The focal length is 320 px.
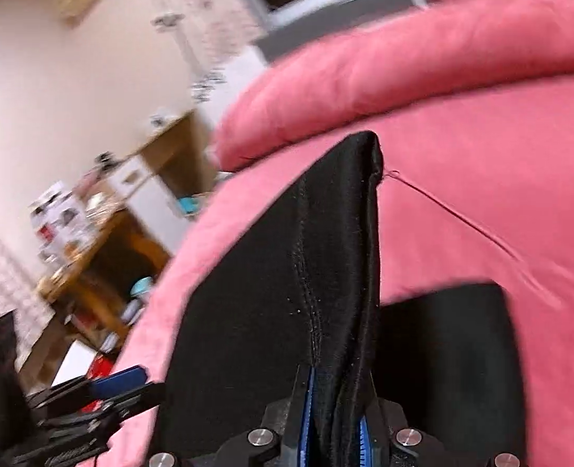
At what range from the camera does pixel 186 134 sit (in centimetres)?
231.6

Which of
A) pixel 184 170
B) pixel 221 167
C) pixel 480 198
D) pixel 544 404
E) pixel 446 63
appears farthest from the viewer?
pixel 184 170

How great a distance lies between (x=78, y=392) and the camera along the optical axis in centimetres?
20.4

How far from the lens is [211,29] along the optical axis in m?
1.72

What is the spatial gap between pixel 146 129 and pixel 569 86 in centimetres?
254.9

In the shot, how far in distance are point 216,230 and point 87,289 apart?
97.1 centimetres

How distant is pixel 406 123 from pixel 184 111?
2.07 metres

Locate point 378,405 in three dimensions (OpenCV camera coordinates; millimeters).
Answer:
(26, 50, 82)

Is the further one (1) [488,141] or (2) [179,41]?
(2) [179,41]

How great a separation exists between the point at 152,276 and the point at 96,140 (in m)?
1.21

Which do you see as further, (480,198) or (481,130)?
(481,130)

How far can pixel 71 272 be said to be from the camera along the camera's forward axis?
116.6 centimetres

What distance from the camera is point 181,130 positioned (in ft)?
7.35

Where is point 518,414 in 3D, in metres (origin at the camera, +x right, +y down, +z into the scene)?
(0.130, 0.098, 0.126)

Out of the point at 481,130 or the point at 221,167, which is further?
the point at 221,167

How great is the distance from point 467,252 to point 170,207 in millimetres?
1774

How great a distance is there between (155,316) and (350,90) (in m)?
0.59

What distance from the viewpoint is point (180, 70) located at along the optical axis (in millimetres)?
2048

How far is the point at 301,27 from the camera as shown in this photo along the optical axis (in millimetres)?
1604

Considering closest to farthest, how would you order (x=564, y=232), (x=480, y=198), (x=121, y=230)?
(x=564, y=232) < (x=480, y=198) < (x=121, y=230)

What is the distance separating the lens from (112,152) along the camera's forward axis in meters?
2.13

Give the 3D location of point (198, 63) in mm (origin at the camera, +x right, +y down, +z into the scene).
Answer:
(-649, -1205, 1994)

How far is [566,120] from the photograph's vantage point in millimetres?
322
